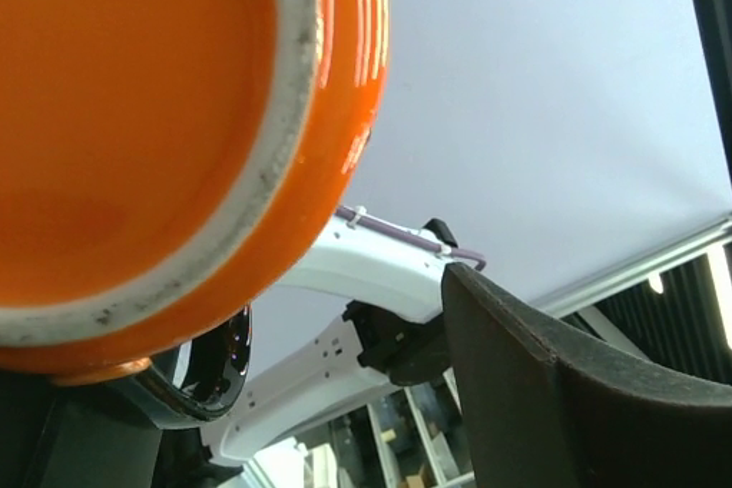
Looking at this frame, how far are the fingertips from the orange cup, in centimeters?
9.8
